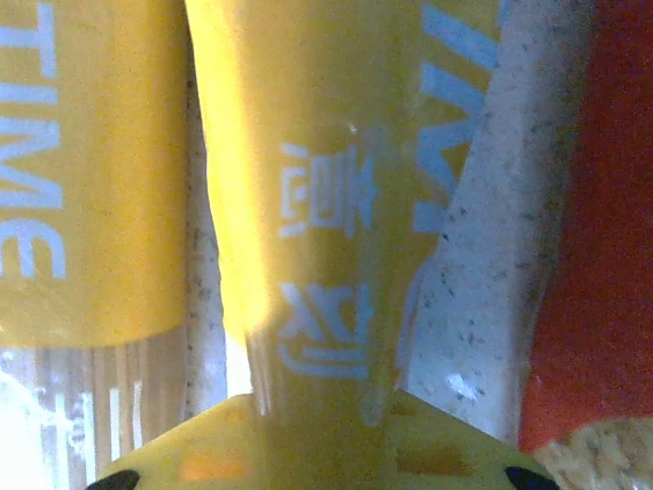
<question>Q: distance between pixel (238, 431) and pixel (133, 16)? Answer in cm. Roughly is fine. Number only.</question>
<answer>8</answer>
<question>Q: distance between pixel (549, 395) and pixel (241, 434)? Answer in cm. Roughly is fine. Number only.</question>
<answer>8</answer>
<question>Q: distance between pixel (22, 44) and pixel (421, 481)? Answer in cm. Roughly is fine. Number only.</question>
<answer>10</answer>
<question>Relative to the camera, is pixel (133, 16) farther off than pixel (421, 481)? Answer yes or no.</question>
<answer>yes</answer>
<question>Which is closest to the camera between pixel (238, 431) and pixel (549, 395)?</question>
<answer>pixel (238, 431)</answer>
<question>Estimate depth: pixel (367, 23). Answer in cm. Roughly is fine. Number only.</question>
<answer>6</answer>
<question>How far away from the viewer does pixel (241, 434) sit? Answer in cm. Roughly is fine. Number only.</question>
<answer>7</answer>
